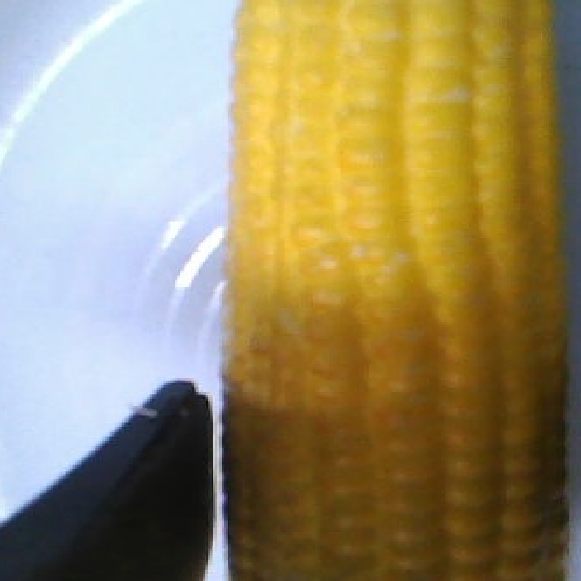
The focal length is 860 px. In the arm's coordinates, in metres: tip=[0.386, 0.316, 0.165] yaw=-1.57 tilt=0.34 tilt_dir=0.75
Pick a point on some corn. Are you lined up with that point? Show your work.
Corn: at (396, 333)
Where the gripper would land: (415, 440)
Gap right in the image ≈ 0.002 m
Gap up in the image ≈ 0.019 m
Image right, in the arm's axes = (cos(yaw), sin(yaw)) = (cos(-1.57), sin(-1.57)) = (0.001, -1.000)
Image up, in the arm's axes = (-sin(yaw), cos(yaw)) = (1.000, 0.001)
Move = gap right · image right + gap up · image up = 0.002 · (0.001, -1.000) + 0.019 · (1.000, 0.001) = (0.019, -0.002) m
Target = tip + move = (0.386, 0.316) + (0.019, -0.002) = (0.405, 0.314) m
Length of the move = √(0.019² + (-0.002)²) = 0.019 m
Lined up (within 0.02 m)? 0.019 < 0.02, so yes
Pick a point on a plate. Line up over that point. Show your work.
Plate: at (35, 154)
Where the gripper would land: (415, 440)
Gap right in the image ≈ -0.075 m
Gap up in the image ≈ 0.038 m
Image right, in the arm's axes = (cos(yaw), sin(yaw)) = (cos(-1.57), sin(-1.57)) = (0.001, -1.000)
Image up, in the arm's axes = (-sin(yaw), cos(yaw)) = (1.000, 0.001)
Move = gap right · image right + gap up · image up = -0.075 · (0.001, -1.000) + 0.038 · (1.000, 0.001) = (0.038, 0.075) m
Target = tip + move = (0.386, 0.316) + (0.038, 0.075) = (0.424, 0.391) m
Length of the move = √(0.038² + 0.075²) = 0.084 m
Already lined up (within 0.02 m)? 0.084 ≥ 0.02, so no
